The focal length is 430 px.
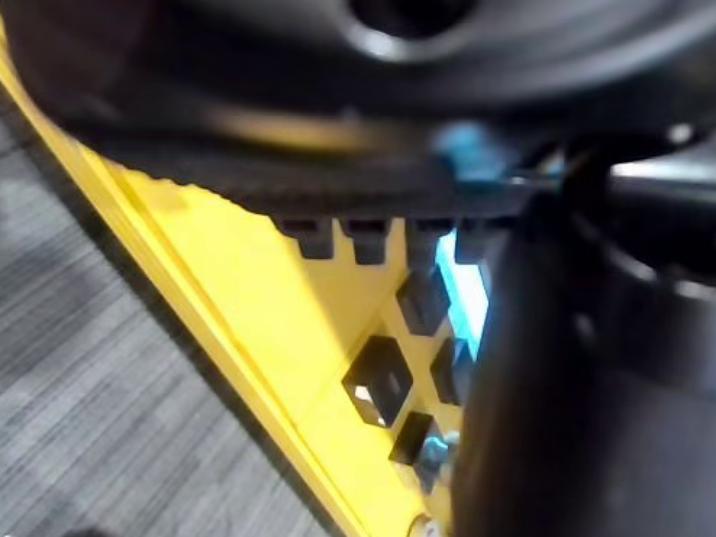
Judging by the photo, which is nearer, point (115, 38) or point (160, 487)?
point (115, 38)

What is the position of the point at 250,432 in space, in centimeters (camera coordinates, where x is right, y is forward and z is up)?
(-22.8, 91.9, -34.9)

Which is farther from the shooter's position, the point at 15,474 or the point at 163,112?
the point at 15,474

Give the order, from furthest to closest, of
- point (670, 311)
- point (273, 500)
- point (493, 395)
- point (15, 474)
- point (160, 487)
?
1. point (273, 500)
2. point (160, 487)
3. point (15, 474)
4. point (493, 395)
5. point (670, 311)

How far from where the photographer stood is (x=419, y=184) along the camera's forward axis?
0.206 ft

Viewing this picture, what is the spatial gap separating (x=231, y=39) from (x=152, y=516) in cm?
90.6

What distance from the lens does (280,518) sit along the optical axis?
0.99 m

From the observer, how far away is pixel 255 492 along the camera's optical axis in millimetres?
934

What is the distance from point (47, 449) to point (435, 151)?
0.78 meters

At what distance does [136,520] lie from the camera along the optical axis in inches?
28.77

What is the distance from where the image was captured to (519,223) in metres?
0.06

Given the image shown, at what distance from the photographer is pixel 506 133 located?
0.05 meters

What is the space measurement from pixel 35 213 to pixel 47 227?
0.02 metres

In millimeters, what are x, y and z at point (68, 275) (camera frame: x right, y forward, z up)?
(-407, 653, -12)

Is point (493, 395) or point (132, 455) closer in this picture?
point (493, 395)

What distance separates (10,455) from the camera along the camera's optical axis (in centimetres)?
59.6

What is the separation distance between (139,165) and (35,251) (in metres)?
0.69

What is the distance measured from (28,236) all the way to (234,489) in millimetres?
596

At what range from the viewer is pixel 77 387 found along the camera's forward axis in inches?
26.06

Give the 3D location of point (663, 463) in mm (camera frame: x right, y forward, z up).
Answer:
(34, 44, -22)

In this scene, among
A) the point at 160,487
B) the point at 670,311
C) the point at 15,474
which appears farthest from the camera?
the point at 160,487

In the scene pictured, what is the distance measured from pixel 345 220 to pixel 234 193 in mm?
36

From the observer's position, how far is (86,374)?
0.67 m
